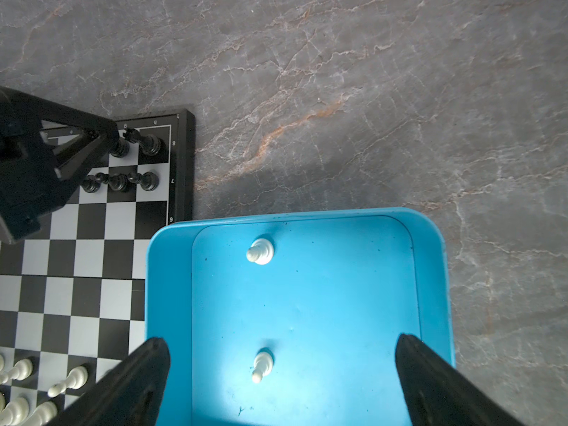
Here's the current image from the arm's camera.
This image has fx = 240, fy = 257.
<question>Answer this for the image: pixel (x=506, y=394) closer to the camera than pixel (x=86, y=28)? (Y/N)</question>
<answer>Y.</answer>
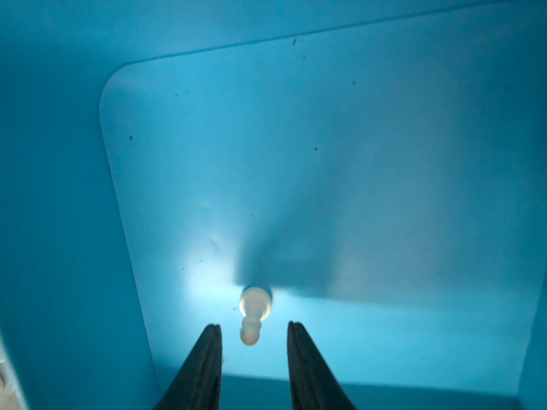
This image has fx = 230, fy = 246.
<question>Answer this for the image: pixel (x=307, y=356) closer to the camera than pixel (x=212, y=191)? (Y/N)</question>
<answer>Y.</answer>
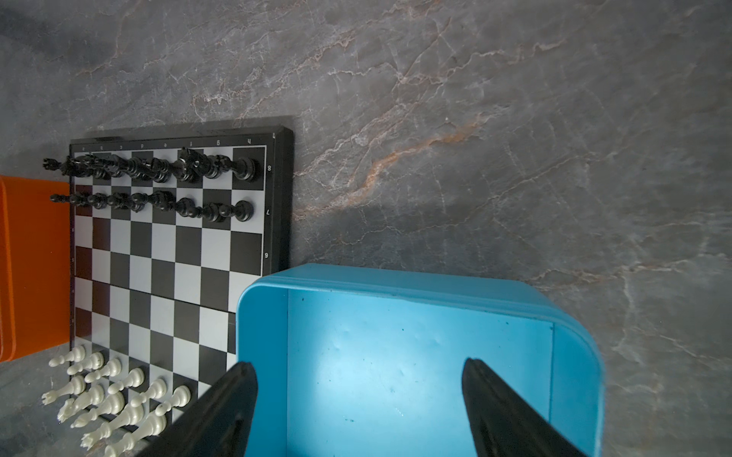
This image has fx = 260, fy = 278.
<question>Answer this for the image: pixel (x=347, y=146) closer to the camera than pixel (x=564, y=352)? (Y/N)</question>
<answer>N.</answer>
